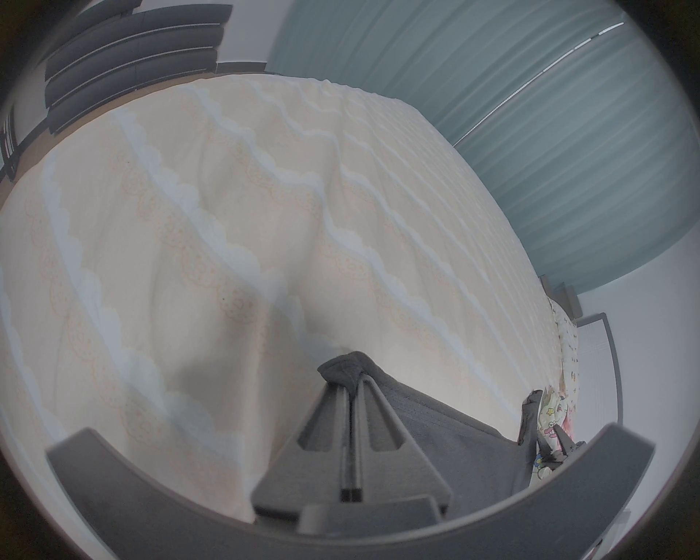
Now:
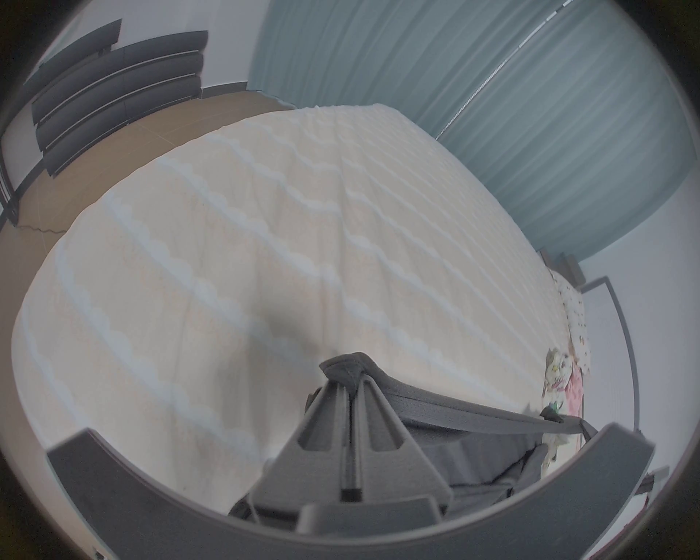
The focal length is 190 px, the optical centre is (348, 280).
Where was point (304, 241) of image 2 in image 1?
[254, 227]
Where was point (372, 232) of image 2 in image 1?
[368, 228]
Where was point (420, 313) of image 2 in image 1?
[422, 358]
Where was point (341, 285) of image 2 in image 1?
[300, 310]
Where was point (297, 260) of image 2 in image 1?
[231, 258]
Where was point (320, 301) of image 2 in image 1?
[257, 335]
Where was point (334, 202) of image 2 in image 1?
[319, 177]
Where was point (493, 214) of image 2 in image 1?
[504, 232]
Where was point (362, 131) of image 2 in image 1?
[376, 114]
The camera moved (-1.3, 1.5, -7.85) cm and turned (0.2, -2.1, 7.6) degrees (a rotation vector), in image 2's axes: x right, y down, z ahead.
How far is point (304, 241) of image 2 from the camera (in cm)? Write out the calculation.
Match in image 1: (254, 227)
Lens distortion: too large to triangulate
Depth ≈ 18.7 cm
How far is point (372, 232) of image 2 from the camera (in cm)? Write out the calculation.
Match in image 1: (368, 228)
Lens distortion: small
Corrected for the turn = (368, 228) rotated by (-0.2, 2.1, -7.6) degrees = (368, 226)
Parallax in y = 226 - 232 = -6 px, too small to triangulate
Depth ≈ 23.8 cm
